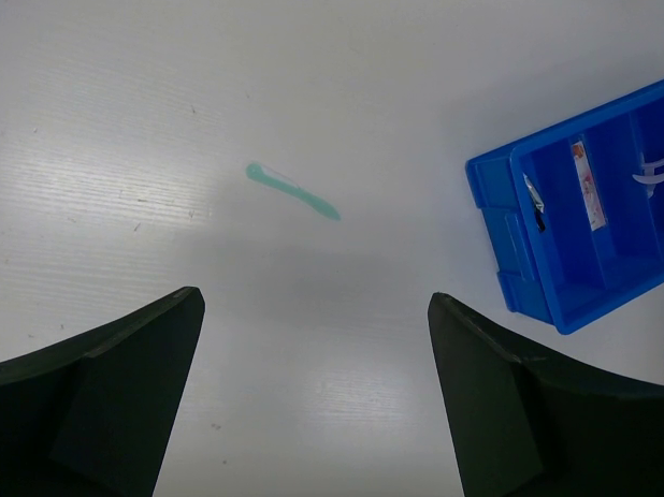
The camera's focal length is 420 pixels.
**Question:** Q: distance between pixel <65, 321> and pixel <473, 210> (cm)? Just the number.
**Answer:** 42.6

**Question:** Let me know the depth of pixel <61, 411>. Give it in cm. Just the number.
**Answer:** 7.1

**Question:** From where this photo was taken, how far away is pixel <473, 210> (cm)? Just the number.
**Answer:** 47.5

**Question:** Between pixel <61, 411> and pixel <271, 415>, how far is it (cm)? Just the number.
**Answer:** 39.3

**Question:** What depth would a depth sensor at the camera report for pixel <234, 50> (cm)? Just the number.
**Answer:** 39.2

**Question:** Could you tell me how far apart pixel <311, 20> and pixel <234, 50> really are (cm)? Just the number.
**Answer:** 8.1

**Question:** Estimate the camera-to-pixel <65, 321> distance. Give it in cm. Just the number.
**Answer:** 37.6

